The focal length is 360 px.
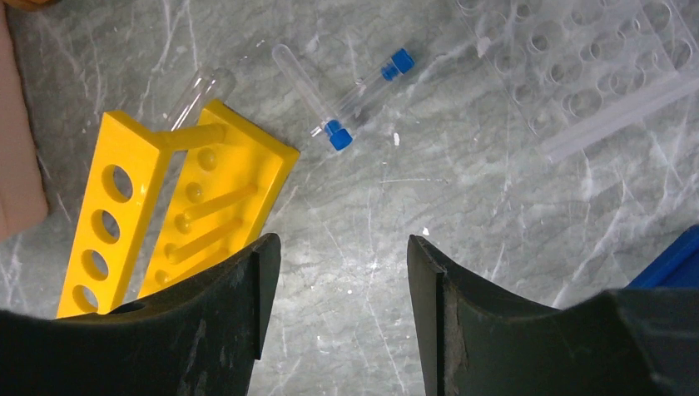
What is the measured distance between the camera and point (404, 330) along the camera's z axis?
27.7 cm

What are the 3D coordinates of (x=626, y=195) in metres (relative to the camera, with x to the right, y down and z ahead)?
(0.163, -0.002, 0.207)

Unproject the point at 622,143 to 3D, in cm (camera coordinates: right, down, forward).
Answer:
(15.6, -3.1, 20.1)

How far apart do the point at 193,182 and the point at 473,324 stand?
0.870 feet

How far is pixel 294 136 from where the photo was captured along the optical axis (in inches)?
10.28

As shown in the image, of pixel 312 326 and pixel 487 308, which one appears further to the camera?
pixel 312 326

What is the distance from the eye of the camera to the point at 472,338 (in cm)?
6.3

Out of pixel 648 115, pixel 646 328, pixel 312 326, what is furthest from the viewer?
pixel 312 326

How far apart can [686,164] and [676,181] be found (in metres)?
0.01

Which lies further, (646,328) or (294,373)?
(294,373)

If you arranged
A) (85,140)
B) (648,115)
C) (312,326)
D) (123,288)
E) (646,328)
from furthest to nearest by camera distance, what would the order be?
(85,140)
(312,326)
(123,288)
(648,115)
(646,328)

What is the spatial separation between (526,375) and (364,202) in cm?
21.1

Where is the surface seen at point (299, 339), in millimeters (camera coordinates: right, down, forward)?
(-43, 122, 312)

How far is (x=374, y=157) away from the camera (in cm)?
24.7

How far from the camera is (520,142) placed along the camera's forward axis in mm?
217

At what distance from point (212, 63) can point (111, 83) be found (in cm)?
10.1

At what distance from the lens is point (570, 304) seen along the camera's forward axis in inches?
9.20

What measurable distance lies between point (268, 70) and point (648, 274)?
10.84 inches

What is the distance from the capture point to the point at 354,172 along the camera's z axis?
0.26 m

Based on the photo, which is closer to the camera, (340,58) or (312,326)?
(340,58)

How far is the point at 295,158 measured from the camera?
10.33 inches

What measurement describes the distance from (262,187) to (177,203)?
82mm

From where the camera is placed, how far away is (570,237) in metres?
0.22
